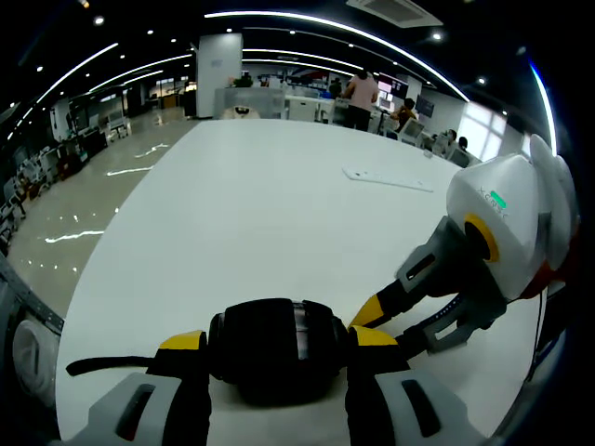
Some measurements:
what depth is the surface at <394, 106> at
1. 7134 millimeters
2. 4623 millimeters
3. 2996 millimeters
3.

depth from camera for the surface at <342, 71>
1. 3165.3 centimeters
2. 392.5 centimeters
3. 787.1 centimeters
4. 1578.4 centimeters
2.

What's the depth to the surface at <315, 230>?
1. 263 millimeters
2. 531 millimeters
1.

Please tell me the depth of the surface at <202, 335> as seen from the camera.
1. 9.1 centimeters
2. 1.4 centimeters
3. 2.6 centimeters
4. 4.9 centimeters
1.

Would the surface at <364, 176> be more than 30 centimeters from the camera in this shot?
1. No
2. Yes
2.

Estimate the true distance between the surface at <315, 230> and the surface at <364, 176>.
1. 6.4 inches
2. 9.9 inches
2.

